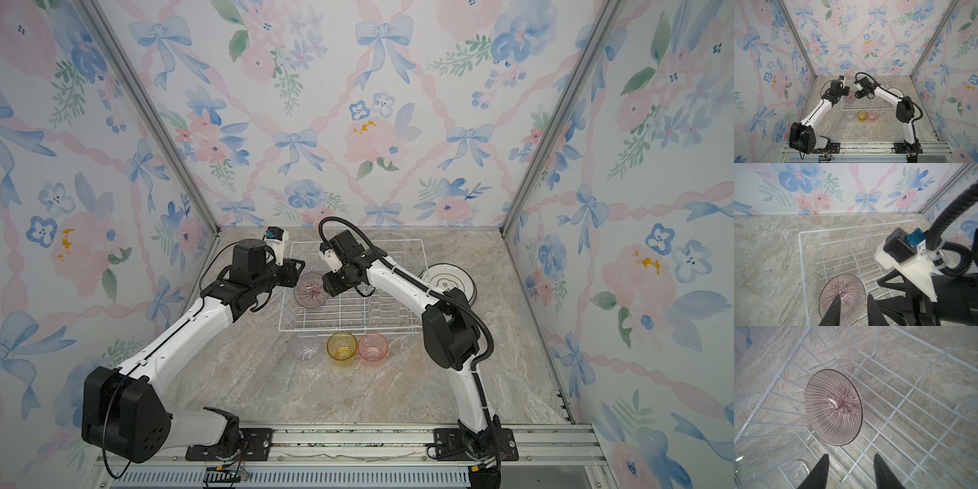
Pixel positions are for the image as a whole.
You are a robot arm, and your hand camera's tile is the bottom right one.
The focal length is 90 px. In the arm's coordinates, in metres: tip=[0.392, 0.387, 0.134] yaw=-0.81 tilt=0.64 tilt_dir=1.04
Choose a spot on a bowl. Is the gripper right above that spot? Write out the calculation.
Bowl: at (833, 407)
Going straight down, the gripper lands at: (861, 438)
Error right in the image ≈ -0.049 m
Error up in the image ≈ 0.062 m
Image right, in the arm's axes = (cos(yaw), sin(yaw)) = (cos(-0.81), sin(-0.81)) = (0.689, -0.724)
Image up, in the arm's axes = (-sin(yaw), cos(yaw)) = (0.724, 0.689)
Move = error right × image right + error up × image up = -0.049 × (0.689, -0.724) + 0.062 × (0.724, 0.689) = (0.011, 0.078) m
Goal = tip + move = (0.392, 0.387) + (0.011, 0.078) = (0.403, 0.465) m
Distance to move = √(0.011² + 0.078²) = 0.079 m
Lined up (within 0.02 m)? 0.079 ≥ 0.02, so no
